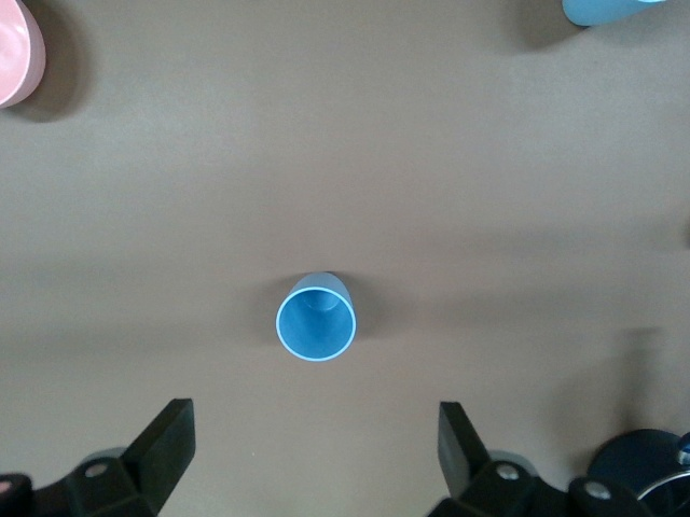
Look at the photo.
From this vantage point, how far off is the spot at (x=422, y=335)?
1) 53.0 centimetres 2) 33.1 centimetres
1) 53.0 centimetres
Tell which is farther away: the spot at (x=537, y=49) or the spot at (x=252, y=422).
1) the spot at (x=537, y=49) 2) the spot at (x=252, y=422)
2) the spot at (x=252, y=422)
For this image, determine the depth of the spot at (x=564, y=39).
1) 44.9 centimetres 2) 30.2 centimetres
1) 44.9 centimetres
